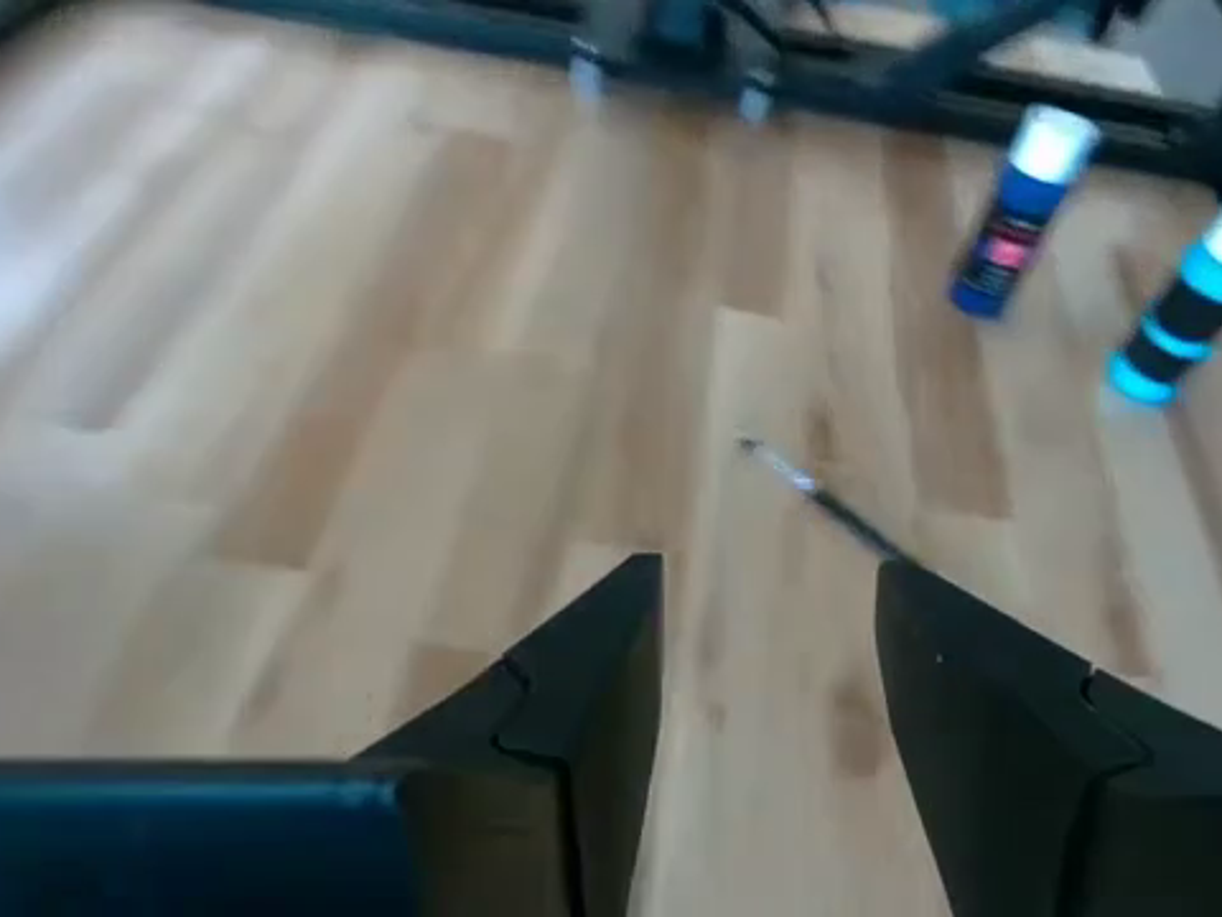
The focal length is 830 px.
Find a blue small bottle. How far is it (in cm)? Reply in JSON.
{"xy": [1057, 138], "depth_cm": 35.7}
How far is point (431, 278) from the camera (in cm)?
38.5
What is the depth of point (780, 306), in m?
0.408
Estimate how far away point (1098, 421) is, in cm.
38.9
